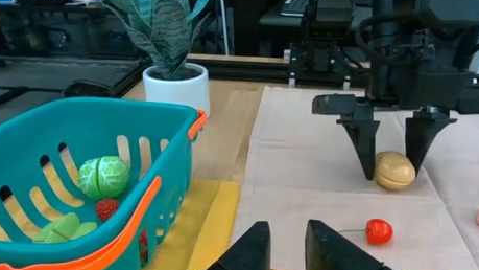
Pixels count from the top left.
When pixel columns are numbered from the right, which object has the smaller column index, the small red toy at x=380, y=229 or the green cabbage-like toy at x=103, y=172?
The small red toy

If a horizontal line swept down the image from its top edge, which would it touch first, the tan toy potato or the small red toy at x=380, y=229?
The tan toy potato

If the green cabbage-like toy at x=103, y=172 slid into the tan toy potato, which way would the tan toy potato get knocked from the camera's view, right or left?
Right

